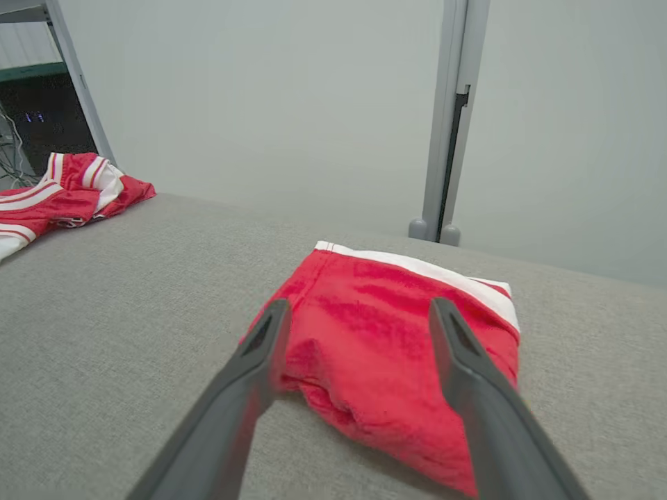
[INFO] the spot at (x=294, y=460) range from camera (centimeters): 18.3
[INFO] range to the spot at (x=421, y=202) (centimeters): 73.9
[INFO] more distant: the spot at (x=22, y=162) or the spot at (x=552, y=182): spot at (x=22, y=162)
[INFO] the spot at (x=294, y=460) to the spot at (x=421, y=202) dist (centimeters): 63.4
